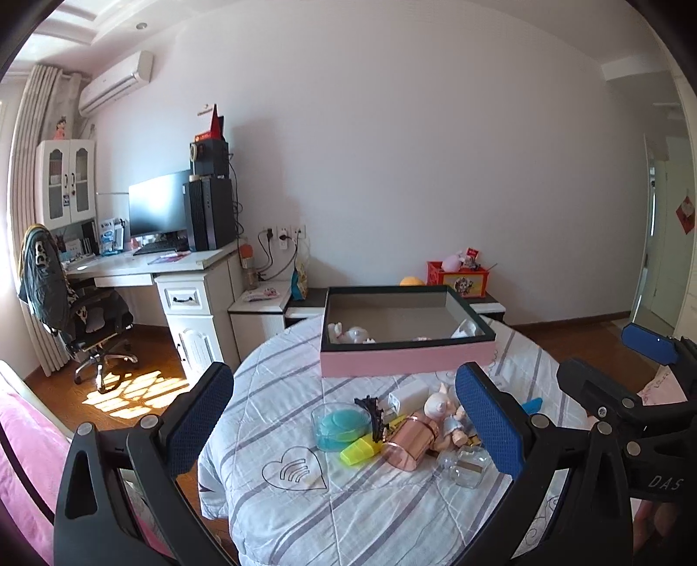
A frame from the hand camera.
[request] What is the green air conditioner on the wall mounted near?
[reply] It's white, not green; it's near the curtain and ceiling
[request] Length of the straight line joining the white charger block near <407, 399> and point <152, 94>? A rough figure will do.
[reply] Around 2.4 m.
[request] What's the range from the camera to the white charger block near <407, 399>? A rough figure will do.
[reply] Around 0.3 m.
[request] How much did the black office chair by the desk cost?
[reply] Can't tell from the photo
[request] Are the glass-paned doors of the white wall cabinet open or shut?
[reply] Shut
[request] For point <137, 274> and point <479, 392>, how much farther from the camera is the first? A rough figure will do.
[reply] Around 1.0 m.
